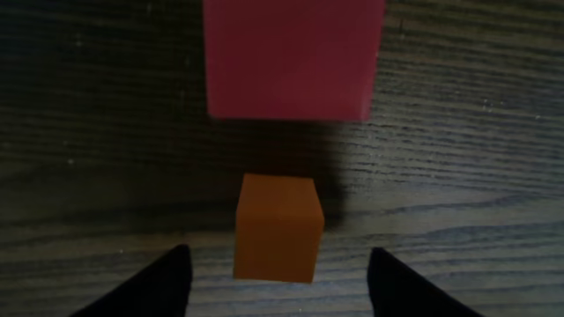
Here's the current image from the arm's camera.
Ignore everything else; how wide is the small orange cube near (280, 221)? 2.5 centimeters
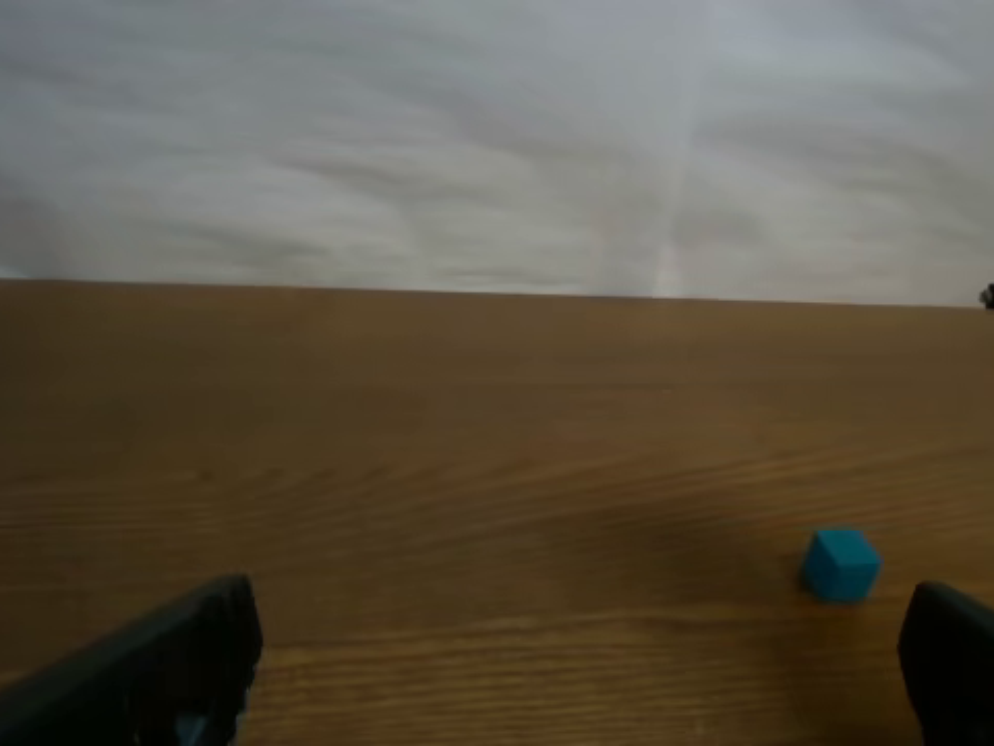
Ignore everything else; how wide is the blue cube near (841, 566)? 3.8 centimeters
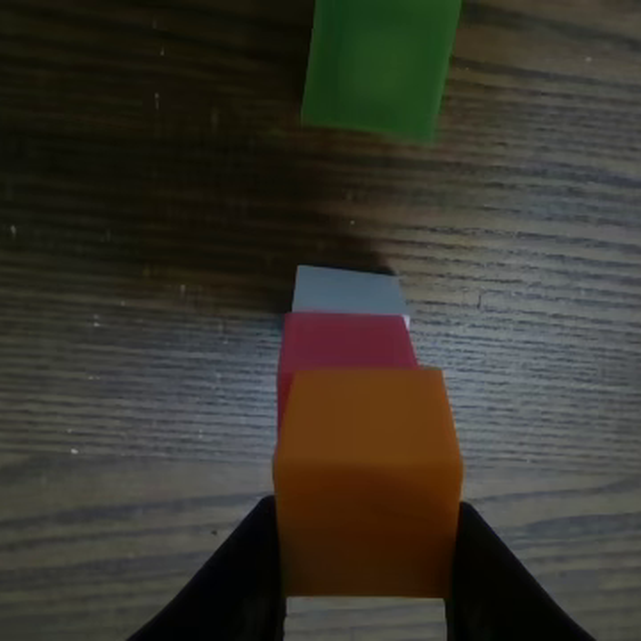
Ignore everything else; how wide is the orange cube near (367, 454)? 2.5 centimeters
